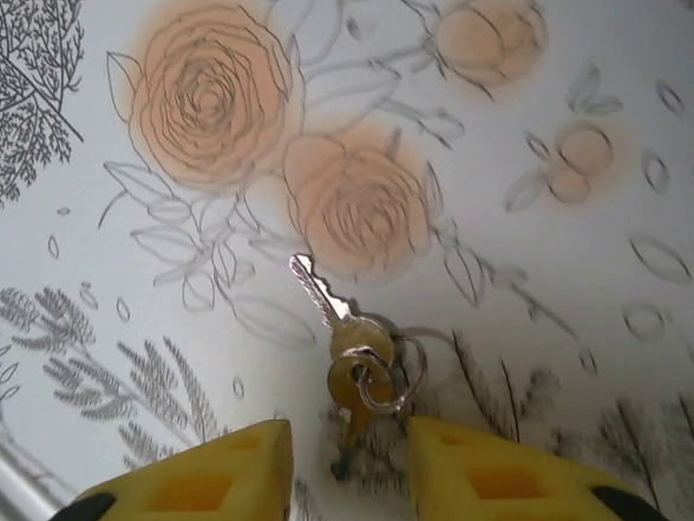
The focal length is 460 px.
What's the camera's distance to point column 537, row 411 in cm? Depth: 8.8 cm.
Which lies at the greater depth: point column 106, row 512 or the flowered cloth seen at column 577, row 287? Looks like the flowered cloth seen at column 577, row 287.
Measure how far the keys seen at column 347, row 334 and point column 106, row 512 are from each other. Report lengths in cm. roughly 5.1 cm
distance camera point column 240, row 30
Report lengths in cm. I'd estimate 9.5 cm.
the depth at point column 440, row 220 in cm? Estimated at 8.9 cm.
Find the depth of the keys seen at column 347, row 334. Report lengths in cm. 9.6 cm from the camera.
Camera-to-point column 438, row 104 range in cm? Depth: 8.6 cm.
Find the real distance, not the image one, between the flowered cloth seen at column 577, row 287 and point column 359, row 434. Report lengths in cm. Just about 5.3 cm.
